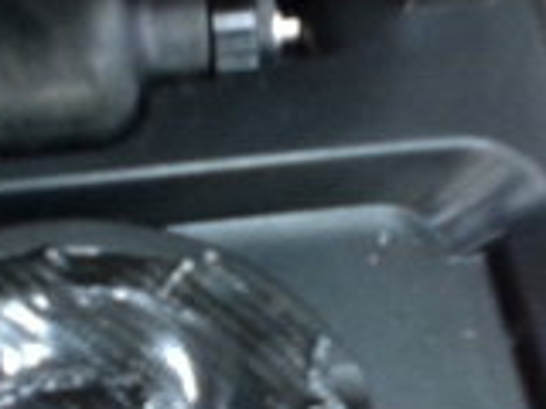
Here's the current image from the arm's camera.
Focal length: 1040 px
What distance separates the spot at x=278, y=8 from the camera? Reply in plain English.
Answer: It's about 11.4 centimetres away.
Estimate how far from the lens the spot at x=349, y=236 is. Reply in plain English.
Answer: I'd estimate 11.3 centimetres.
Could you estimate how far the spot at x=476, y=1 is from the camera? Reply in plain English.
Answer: Somewhere near 11.7 centimetres.
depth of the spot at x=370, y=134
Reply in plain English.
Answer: Maybe 10.8 centimetres.
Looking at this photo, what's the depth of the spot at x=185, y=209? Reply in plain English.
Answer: The spot at x=185, y=209 sits about 10.8 centimetres away.
